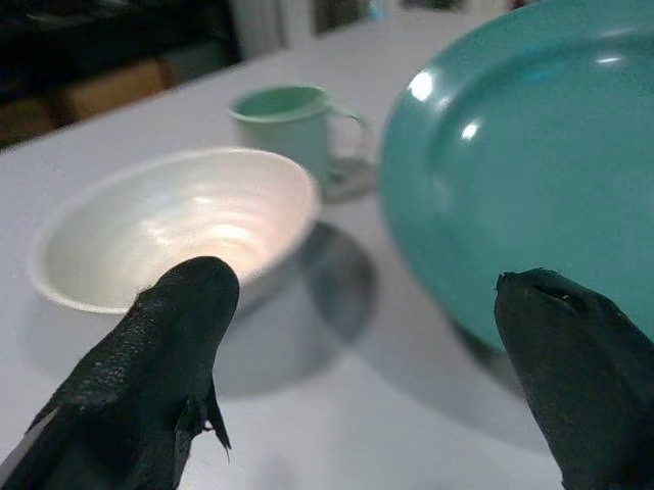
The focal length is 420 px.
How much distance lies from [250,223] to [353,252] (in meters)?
0.074

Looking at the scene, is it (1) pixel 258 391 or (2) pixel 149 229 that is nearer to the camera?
(1) pixel 258 391

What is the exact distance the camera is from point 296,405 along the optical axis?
20.2 centimetres

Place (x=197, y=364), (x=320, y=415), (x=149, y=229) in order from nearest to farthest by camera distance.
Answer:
(x=197, y=364), (x=320, y=415), (x=149, y=229)

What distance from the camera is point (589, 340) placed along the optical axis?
70mm

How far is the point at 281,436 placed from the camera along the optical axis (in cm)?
19.0

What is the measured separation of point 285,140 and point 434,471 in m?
0.239

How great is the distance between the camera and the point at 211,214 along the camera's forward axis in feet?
0.987

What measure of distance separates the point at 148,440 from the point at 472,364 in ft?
0.577

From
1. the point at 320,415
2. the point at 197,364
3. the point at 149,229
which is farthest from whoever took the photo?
the point at 149,229

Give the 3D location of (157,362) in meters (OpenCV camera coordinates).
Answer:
(-0.027, 0.018, 0.065)

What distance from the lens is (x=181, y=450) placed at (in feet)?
0.230

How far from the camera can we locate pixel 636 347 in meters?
0.067

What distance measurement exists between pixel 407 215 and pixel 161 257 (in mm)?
165

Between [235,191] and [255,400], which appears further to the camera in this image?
[235,191]

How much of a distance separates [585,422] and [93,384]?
0.079 meters

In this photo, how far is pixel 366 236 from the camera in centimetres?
28.8

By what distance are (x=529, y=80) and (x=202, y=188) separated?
22.3cm

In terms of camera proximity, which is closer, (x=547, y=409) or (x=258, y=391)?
(x=547, y=409)

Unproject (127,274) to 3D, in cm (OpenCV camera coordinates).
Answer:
(-12.7, 1.8, 26.2)

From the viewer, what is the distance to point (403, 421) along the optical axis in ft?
0.624

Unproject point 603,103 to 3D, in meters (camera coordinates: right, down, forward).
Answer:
(0.148, -0.077, 0.226)

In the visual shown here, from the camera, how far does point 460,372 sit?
205mm
